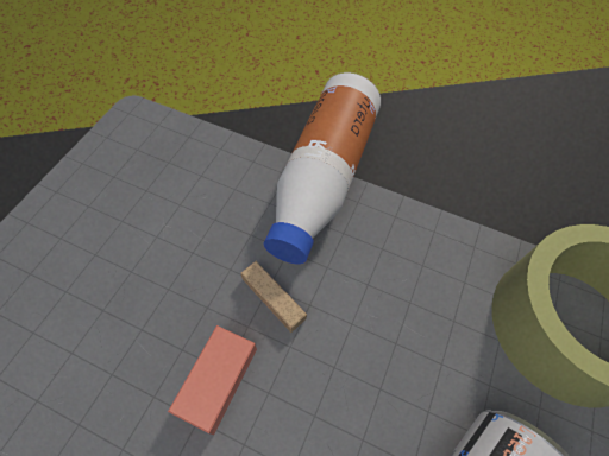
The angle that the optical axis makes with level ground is 60°.
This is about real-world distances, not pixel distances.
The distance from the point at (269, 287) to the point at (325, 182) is 7.8cm.
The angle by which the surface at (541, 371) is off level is 90°.
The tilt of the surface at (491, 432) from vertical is 34°.
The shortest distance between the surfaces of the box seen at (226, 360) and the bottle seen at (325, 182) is 5.8cm.
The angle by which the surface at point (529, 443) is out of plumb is 69°.
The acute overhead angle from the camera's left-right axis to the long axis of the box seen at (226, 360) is 66°.
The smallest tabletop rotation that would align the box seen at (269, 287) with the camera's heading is 46°.
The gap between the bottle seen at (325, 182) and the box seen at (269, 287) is 1.0cm.
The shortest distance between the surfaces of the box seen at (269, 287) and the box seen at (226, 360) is 2.3cm.
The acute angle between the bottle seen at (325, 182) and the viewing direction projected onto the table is 17°.
